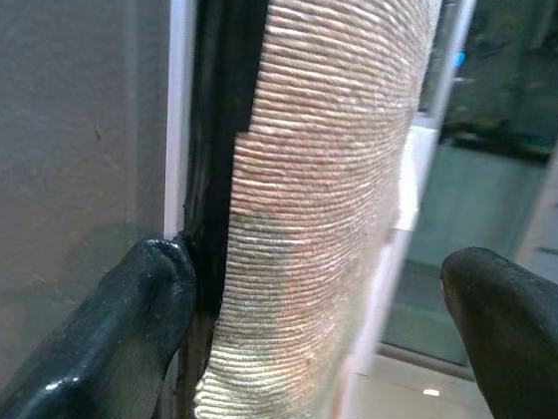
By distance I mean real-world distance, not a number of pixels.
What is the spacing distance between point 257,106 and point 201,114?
11 millimetres

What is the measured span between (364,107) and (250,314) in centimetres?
5.0

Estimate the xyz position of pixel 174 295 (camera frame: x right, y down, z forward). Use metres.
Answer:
(-0.020, 0.017, 0.078)

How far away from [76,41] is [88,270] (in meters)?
0.053

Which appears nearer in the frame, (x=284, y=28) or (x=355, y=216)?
(x=284, y=28)

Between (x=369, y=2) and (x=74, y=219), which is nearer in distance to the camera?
(x=369, y=2)

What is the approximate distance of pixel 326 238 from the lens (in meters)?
0.089

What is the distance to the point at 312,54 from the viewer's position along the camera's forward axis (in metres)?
0.068

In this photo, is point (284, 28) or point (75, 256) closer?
point (284, 28)

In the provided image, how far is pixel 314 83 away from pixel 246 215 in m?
0.028

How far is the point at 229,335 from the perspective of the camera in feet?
0.300

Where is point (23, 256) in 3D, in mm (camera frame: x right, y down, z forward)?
(-64, 12, 102)

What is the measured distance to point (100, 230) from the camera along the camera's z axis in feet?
0.317

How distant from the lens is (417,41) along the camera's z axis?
8.5 cm

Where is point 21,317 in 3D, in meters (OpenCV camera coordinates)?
(-0.069, 0.029, 0.110)

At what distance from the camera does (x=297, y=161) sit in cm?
7.6

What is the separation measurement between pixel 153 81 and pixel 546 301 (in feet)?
0.265

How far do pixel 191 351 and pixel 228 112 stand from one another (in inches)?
2.19

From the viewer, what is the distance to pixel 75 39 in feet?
0.255

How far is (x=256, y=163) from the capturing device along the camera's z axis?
76mm

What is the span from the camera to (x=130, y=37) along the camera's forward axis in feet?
0.250
